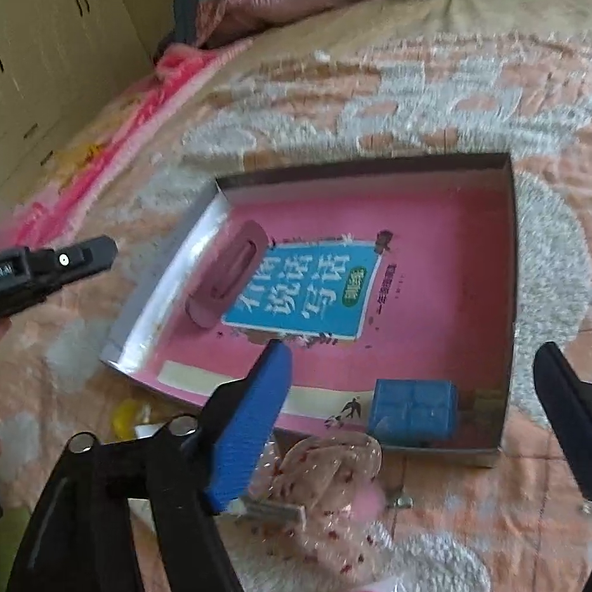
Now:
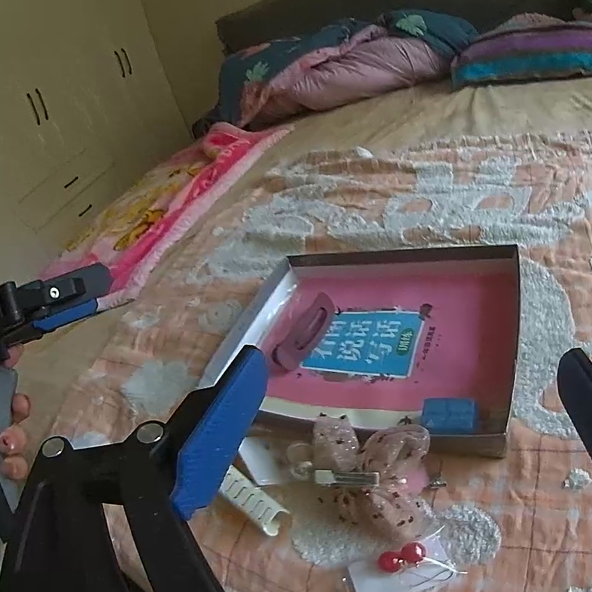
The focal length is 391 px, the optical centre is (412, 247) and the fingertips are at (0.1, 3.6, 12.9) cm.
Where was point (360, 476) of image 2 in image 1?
[279, 509]
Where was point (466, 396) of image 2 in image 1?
[440, 375]
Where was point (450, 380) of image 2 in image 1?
[417, 343]
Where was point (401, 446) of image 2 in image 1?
[337, 468]
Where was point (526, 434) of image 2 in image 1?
[528, 432]
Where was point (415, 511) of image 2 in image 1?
[366, 549]
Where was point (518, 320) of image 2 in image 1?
[512, 255]
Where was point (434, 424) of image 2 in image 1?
[390, 426]
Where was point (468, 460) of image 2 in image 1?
[443, 469]
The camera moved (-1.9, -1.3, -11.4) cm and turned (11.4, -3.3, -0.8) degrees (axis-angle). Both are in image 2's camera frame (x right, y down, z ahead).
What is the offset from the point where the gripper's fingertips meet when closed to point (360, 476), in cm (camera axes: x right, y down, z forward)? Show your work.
In image 1: (279, 509)
Lens distortion: too large to triangulate
Estimated depth ~ 22.9 cm
Right of the camera ~ -3.5 cm
Down from the camera ~ 15.4 cm
Offset = (right, down, depth) - fingertips = (-3.5, 15.4, 22.9) - (0.1, 3.6, 12.9) = (-3.6, 11.8, 10.0) cm
Would closing now pinch that exact spot? no
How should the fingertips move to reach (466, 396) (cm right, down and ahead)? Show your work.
In image 1: (440, 375)
Lens distortion: too large to triangulate
Estimated depth ~ 31.4 cm
Right of the camera ~ 4.6 cm
Down from the camera ~ 12.7 cm
Offset = (right, down, depth) - fingertips = (4.6, 12.7, 31.4) - (0.1, 3.6, 12.9) = (4.5, 9.1, 18.5) cm
Would closing now pinch that exact spot? no
